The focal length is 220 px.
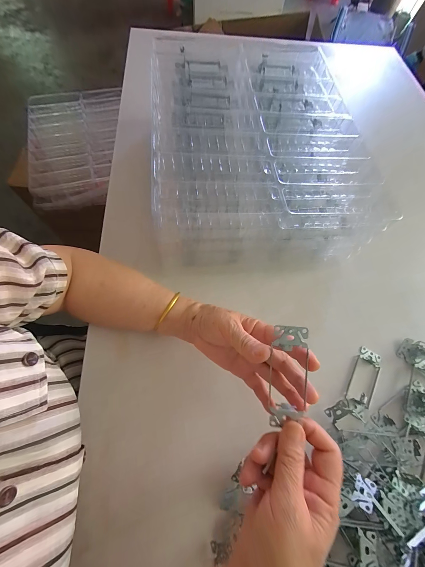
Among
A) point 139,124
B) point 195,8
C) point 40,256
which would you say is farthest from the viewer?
point 195,8

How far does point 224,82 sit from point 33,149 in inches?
24.11

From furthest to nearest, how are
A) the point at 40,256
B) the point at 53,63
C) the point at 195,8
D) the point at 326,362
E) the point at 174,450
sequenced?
the point at 53,63 → the point at 195,8 → the point at 326,362 → the point at 174,450 → the point at 40,256

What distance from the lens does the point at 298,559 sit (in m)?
0.17

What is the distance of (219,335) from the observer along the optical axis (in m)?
0.27

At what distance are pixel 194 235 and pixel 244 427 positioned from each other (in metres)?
0.28

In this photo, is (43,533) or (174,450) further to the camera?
(174,450)

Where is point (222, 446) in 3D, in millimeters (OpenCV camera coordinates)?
(13, 227, 312)

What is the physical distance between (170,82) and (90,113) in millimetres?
547

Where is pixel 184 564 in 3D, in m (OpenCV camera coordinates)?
(-0.032, 0.320, 0.256)

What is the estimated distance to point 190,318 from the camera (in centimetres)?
30.7

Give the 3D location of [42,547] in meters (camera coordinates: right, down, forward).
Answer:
(-0.136, 0.212, 0.180)

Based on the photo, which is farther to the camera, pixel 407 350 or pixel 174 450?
pixel 407 350

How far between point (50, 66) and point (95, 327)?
2.71 metres

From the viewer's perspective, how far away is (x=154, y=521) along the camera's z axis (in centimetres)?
27.2

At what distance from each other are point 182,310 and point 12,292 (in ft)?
0.61

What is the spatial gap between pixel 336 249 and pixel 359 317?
0.12 meters

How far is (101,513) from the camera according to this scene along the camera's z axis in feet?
0.89

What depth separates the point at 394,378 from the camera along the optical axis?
35.8 centimetres

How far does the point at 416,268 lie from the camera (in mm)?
426

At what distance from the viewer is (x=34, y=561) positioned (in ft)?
0.57

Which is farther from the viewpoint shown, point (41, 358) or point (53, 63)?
point (53, 63)

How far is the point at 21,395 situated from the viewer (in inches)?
7.47
